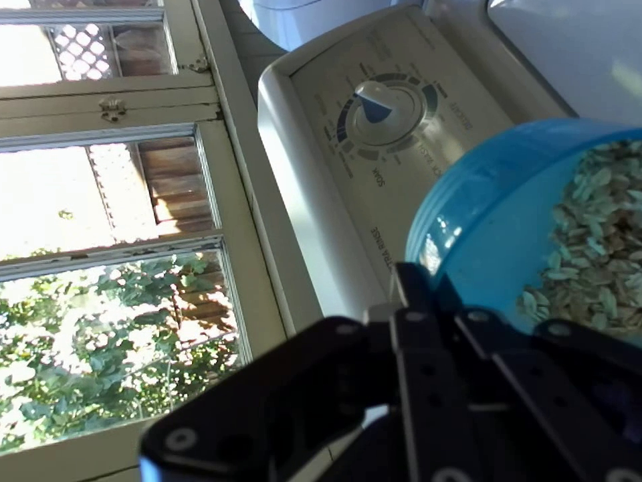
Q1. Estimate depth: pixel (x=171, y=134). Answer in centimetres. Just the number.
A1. 82.0

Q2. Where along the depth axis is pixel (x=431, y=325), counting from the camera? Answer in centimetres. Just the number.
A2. 12.2

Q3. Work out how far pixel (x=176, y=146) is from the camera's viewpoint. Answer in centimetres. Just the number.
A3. 81.3

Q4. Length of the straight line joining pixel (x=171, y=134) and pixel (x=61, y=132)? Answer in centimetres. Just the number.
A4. 16.2

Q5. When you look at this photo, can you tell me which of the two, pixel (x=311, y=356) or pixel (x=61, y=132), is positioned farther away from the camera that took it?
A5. pixel (x=61, y=132)

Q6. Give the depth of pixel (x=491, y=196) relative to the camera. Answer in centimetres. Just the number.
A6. 14.4

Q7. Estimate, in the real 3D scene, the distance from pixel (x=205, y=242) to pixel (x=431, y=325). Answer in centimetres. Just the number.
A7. 59.4

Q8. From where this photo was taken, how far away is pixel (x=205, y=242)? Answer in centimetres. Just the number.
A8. 68.6

